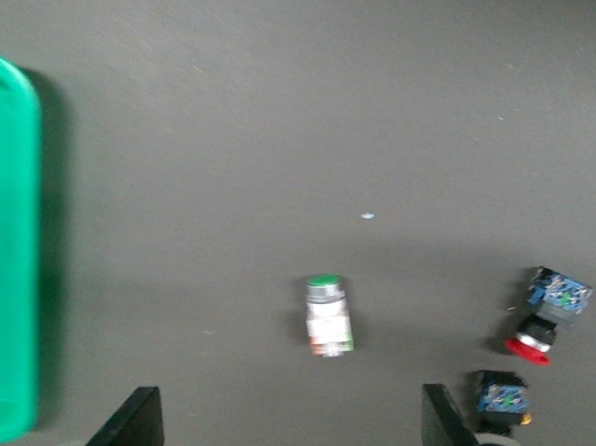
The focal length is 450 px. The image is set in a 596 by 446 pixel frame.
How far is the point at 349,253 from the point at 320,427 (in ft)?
0.566

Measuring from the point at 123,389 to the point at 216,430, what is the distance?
0.096m

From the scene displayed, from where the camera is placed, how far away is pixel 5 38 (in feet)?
1.191

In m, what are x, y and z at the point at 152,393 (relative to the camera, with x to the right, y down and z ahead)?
(-0.047, 0.055, 0.142)

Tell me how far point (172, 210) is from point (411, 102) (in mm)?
215

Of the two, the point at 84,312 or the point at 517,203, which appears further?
the point at 84,312

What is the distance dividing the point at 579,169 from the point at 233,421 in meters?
0.380

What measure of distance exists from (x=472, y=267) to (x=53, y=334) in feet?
1.246

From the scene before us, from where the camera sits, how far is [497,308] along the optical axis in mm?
381

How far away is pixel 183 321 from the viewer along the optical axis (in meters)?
0.400

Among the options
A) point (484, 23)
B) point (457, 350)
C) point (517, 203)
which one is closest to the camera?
point (484, 23)

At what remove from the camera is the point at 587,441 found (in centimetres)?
40.0

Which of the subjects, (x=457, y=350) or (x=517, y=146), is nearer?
(x=517, y=146)

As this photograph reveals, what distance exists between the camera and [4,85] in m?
0.363

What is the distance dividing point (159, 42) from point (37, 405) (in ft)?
1.145

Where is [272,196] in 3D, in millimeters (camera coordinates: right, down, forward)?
(-21, -22, 375)

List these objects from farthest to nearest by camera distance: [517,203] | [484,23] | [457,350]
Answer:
[457,350], [517,203], [484,23]

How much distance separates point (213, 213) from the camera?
380 mm

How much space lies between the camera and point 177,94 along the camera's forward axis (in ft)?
1.193

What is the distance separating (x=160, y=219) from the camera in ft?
1.258

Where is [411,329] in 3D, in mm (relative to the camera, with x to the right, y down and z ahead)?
(102, 96, 390)

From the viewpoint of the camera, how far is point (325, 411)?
40.9 centimetres
